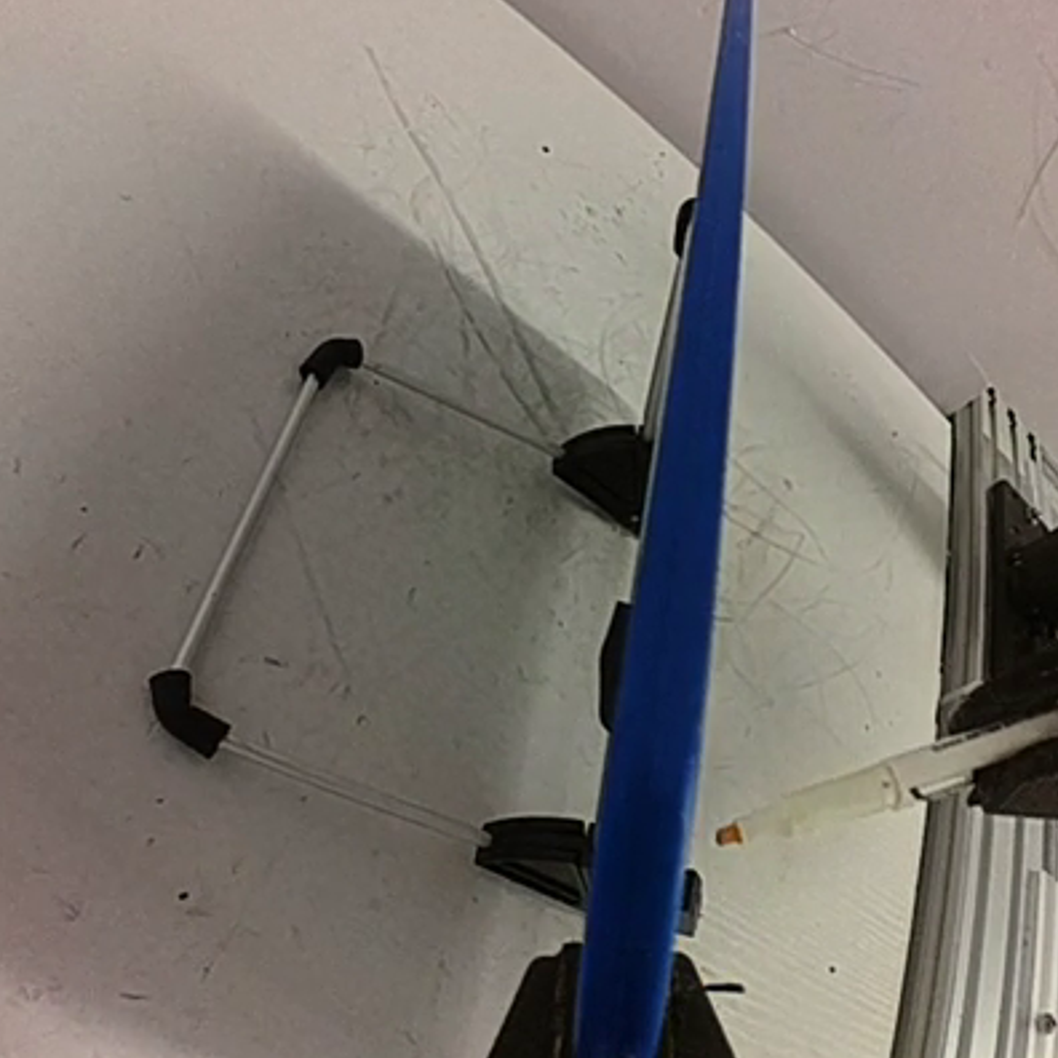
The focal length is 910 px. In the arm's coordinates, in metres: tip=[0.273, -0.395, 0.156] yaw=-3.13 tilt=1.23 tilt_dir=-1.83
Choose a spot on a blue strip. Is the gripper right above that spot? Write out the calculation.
Blue strip: at (650, 754)
Spot straight below the gripper: (250, 1046)
Offset right in the image ≈ -0.028 m (measured in the arm's xy plane; from this camera angle, the point appears right of the landing spot)
Offset up in the image ≈ 0.006 m
Image right, in the arm's axes = (cos(yaw), sin(yaw)) = (cos(-3.13), sin(-3.13)) = (-1.000, -0.012)
Image up, in the arm's axes = (-sin(yaw), cos(yaw)) = (0.012, -1.000)
Move = offset right · image right + offset up · image up = -0.028 · (-1.000, -0.012) + 0.006 · (0.012, -1.000) = (0.028, -0.006) m
New position = tip + move = (0.273, -0.395) + (0.028, -0.006) = (0.301, -0.401) m
Distance to move = √(0.028² + (-0.006)²) = 0.029 m
Lined up (within 0.02 m)? 0.029 ≥ 0.02, so no
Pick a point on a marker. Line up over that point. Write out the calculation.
Marker: at (923, 773)
Spot straight below the gripper: (250, 1046)
Offset right in the image ≈ 0.071 m
Offset up in the image ≈ 0.044 m
Image right, in the arm's axes = (cos(yaw), sin(yaw)) = (cos(-3.13), sin(-3.13)) = (-1.000, -0.012)
Image up, in the arm's axes = (-sin(yaw), cos(yaw)) = (0.012, -1.000)
Move = offset right · image right + offset up · image up = 0.071 · (-1.000, -0.012) + 0.044 · (0.012, -1.000) = (-0.070, -0.045) m
New position = tip + move = (0.273, -0.395) + (-0.070, -0.045) = (0.203, -0.440) m
Distance to move = √((-0.070)² + (-0.045)²) = 0.083 m
Already lined up (within 0.02 m)? 0.083 ≥ 0.02, so no
